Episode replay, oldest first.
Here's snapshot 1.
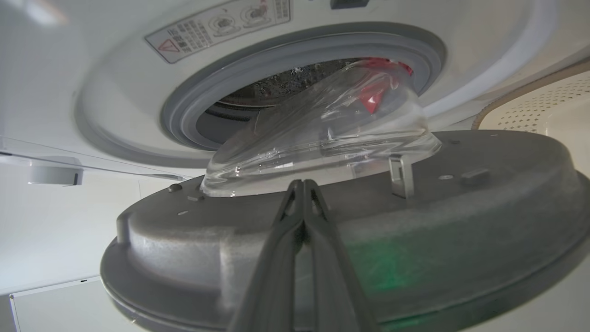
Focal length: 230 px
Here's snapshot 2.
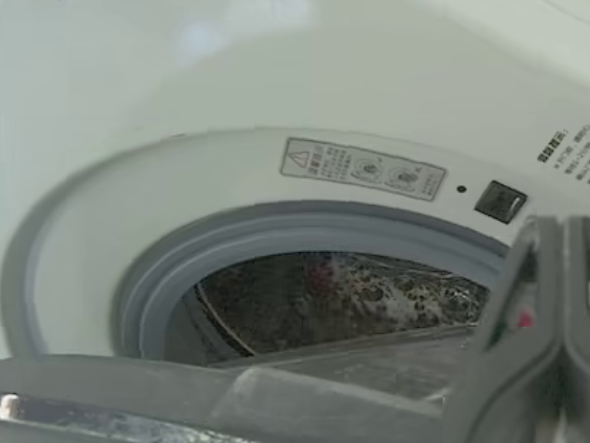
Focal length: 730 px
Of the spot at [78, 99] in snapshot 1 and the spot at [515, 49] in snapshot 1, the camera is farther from the spot at [515, 49] in snapshot 1.
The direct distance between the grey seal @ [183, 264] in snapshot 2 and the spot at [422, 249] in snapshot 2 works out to 0.141 m.
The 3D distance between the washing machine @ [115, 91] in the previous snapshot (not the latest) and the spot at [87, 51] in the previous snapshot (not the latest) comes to 0.048 m.
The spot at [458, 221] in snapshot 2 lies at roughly 0.383 m from the camera.
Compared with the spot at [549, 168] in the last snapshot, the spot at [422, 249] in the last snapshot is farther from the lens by 0.059 m.
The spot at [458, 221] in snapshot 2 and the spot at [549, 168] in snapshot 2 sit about 0.065 m from each other.
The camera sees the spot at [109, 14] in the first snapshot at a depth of 0.101 m.
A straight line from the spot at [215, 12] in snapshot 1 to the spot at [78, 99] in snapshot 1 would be 0.125 m long.
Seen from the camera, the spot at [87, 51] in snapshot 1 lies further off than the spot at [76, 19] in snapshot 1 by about 0.021 m.
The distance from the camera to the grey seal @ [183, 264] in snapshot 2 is 0.456 m.
